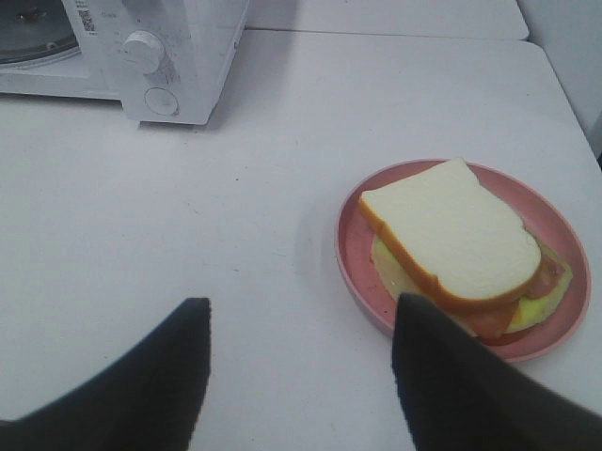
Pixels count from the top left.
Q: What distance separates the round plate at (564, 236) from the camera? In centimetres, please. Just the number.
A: 40.9
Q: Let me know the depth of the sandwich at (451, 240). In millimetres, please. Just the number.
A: 364
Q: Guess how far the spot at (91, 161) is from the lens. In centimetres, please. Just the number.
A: 51.1
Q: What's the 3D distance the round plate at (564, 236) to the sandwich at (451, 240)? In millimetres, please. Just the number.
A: 119
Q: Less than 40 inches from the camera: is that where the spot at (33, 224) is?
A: yes
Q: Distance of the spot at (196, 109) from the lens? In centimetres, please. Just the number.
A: 51.3
